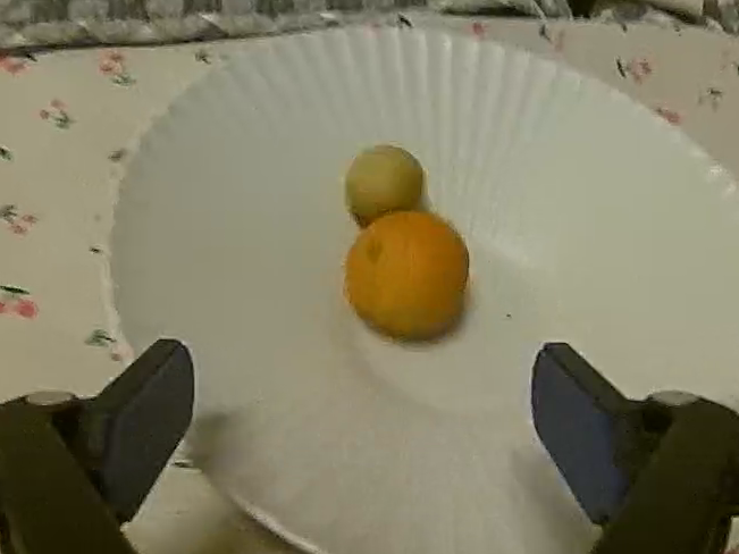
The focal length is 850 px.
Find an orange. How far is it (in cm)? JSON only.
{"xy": [409, 259], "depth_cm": 24.5}
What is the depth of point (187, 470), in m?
0.207
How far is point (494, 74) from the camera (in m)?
0.310
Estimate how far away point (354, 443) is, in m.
0.209
